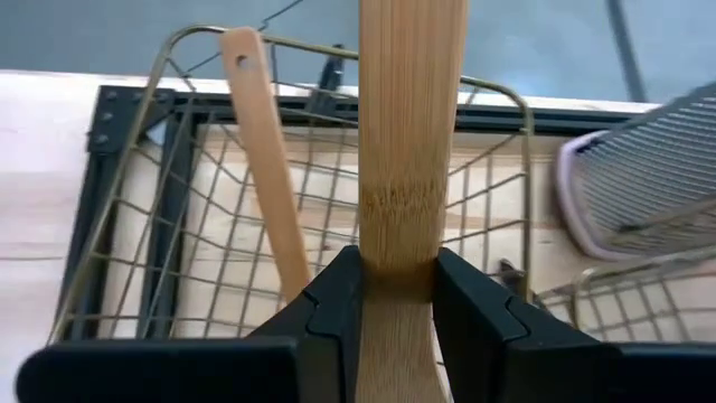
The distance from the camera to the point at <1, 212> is 28.3 centimetres.
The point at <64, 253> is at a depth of 28.1 centimetres.
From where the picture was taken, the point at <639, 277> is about 33.8 centimetres away.
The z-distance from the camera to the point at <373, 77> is 7.8 centimetres.
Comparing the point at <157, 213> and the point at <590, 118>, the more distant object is the point at <590, 118>.
